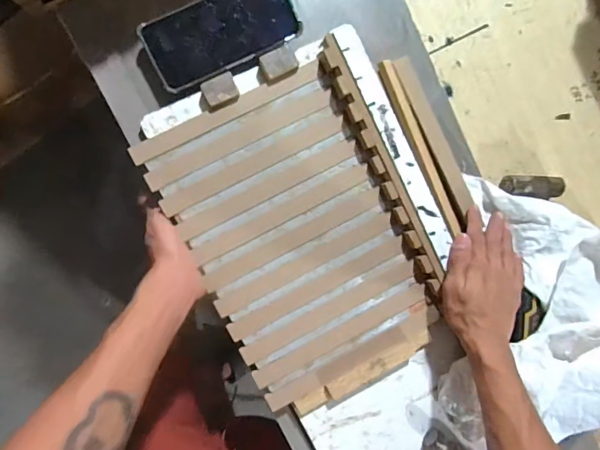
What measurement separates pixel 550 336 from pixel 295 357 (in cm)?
30.7

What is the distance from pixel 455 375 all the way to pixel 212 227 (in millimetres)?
343

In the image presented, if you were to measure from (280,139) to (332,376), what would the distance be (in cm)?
28.3

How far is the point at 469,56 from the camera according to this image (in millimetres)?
525

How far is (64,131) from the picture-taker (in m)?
1.144

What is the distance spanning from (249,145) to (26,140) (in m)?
0.957

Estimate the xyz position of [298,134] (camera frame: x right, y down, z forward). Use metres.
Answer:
(-0.001, -0.103, 0.469)

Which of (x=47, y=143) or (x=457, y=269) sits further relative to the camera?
(x=47, y=143)

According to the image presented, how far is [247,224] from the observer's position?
1.551 feet

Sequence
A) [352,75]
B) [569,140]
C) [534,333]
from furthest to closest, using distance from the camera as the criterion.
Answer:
[569,140] → [534,333] → [352,75]

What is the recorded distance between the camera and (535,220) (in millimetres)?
517

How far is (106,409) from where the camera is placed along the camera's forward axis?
34.2cm

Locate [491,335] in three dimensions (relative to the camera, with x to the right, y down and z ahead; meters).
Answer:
(0.204, 0.118, 0.440)

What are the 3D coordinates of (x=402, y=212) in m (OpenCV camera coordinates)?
(0.118, -0.014, 0.480)

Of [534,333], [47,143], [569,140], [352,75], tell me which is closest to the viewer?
[352,75]

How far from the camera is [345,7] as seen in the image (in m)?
0.490

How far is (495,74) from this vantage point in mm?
531

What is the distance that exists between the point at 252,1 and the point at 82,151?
36.09 inches

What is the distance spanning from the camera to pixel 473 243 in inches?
18.89

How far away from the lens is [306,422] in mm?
497

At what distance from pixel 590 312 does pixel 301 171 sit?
0.393 meters

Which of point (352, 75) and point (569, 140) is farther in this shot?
point (569, 140)

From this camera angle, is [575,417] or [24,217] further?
[24,217]
